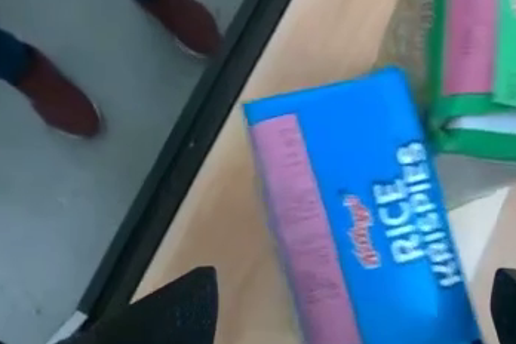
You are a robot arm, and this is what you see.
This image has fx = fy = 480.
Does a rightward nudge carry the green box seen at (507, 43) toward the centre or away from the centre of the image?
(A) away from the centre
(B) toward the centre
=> A
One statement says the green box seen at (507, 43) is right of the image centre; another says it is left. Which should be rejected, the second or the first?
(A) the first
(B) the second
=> B
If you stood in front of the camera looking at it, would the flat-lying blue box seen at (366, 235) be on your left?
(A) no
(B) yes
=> B
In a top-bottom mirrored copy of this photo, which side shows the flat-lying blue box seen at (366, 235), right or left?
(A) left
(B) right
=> B
